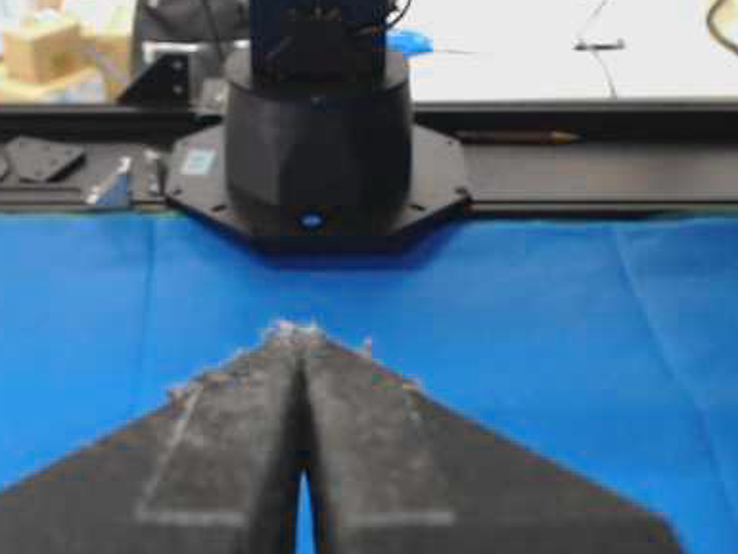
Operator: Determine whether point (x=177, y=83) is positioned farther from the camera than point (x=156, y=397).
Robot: Yes.
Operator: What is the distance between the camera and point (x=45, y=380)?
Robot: 63.4 centimeters.
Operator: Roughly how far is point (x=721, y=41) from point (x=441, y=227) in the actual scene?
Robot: 62.0 centimeters.
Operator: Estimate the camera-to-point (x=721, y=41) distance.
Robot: 128.6 centimeters.
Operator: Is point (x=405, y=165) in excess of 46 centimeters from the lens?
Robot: Yes.
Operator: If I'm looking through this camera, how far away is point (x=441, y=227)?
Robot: 79.0 centimeters.
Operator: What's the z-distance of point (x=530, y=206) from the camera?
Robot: 81.7 centimeters.
